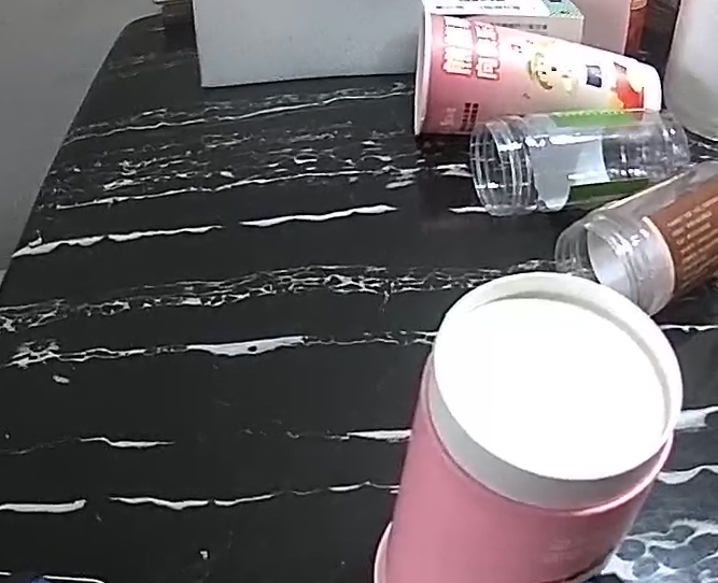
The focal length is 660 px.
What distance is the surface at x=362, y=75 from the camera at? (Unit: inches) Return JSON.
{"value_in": 20.5}

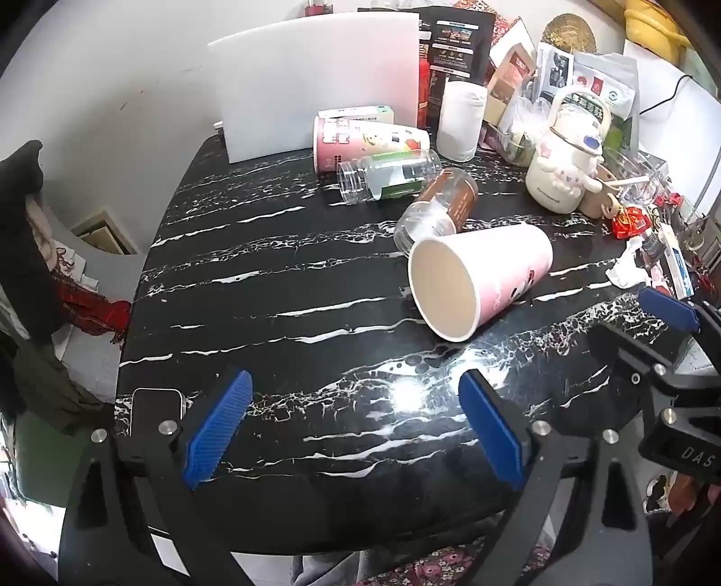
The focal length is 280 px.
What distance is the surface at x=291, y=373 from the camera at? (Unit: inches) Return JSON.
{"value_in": 8.9}

